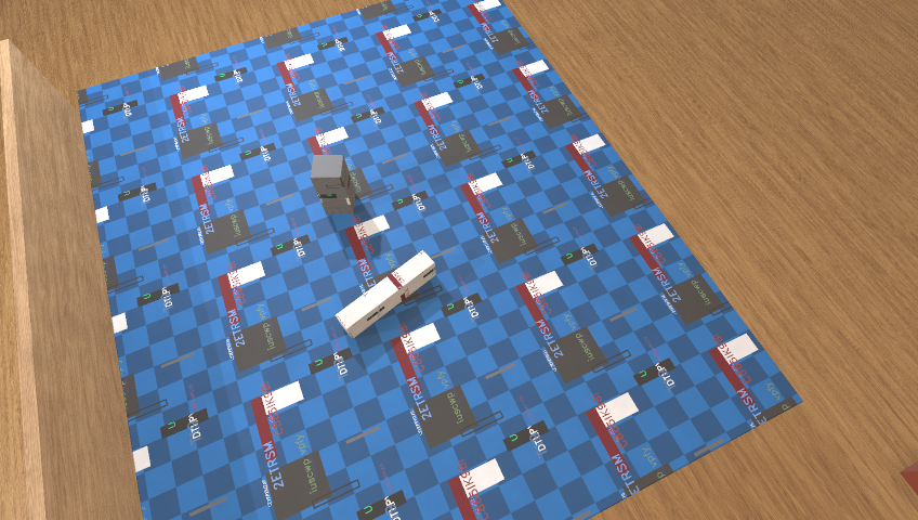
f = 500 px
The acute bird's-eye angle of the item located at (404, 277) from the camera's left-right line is 41 degrees.
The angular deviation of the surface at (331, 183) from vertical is 0 degrees.
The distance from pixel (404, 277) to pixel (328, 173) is 234 millimeters.
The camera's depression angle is 63 degrees.
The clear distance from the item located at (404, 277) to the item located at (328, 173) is 179 millimeters.
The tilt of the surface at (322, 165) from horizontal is 0 degrees.
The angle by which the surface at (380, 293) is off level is 0 degrees.
